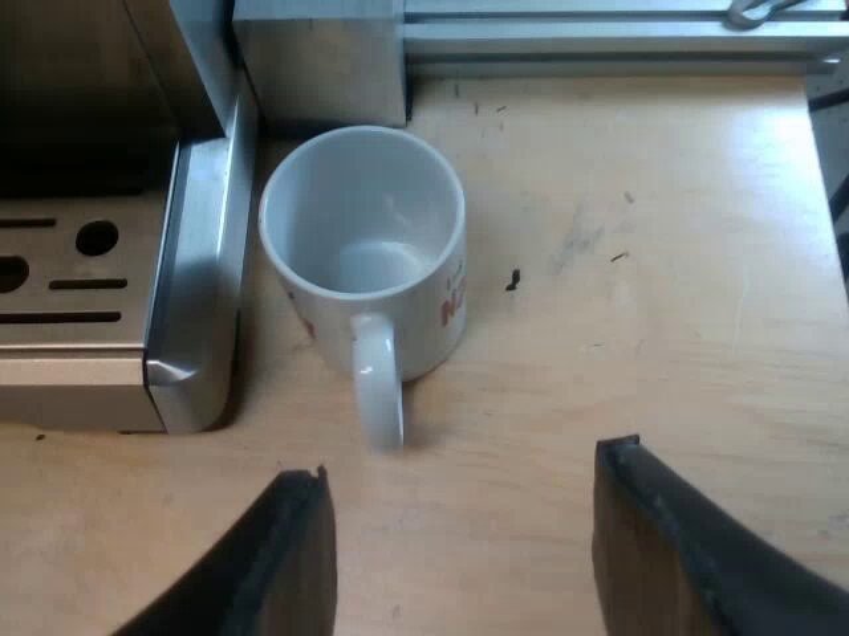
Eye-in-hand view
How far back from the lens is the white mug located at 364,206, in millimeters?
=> 377 mm
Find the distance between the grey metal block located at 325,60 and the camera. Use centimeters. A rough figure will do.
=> 41 cm
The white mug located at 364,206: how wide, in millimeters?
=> 77 mm
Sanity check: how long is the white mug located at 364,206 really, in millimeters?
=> 118 mm
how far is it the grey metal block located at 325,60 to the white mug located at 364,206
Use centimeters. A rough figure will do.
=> 9 cm
